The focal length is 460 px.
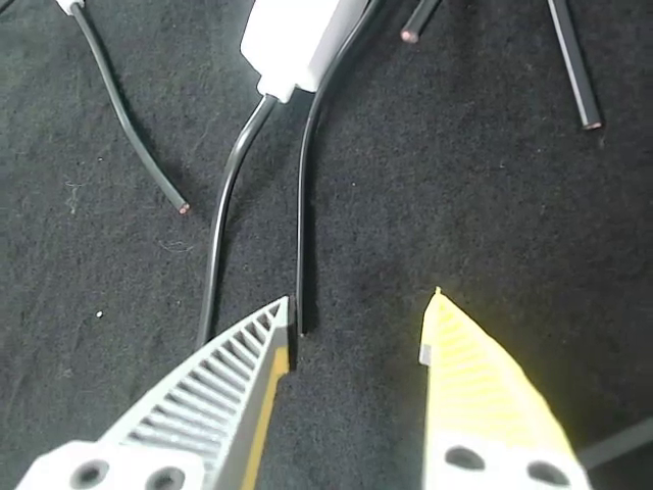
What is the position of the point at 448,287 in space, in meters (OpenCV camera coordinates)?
(0.039, 0.014, 0.135)

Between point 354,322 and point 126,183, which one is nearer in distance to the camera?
point 354,322

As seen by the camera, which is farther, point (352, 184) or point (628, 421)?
point (352, 184)

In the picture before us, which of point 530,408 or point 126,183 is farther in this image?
point 126,183

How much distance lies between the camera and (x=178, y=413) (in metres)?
0.087

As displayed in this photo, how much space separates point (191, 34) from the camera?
0.183 m

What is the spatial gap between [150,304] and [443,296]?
4.15 inches

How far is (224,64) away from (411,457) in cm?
14.8

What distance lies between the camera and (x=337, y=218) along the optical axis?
151 mm

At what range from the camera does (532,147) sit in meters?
0.133

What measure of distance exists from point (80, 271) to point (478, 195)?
0.152 meters

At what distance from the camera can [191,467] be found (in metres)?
0.072

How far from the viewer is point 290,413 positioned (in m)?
0.147

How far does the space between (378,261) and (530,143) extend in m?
0.055

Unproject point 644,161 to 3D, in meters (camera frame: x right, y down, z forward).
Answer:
(0.087, -0.020, 0.123)

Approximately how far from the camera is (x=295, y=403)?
147 millimetres

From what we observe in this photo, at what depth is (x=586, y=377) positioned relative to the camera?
120 mm

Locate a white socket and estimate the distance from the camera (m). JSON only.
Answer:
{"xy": [297, 42], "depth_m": 0.143}
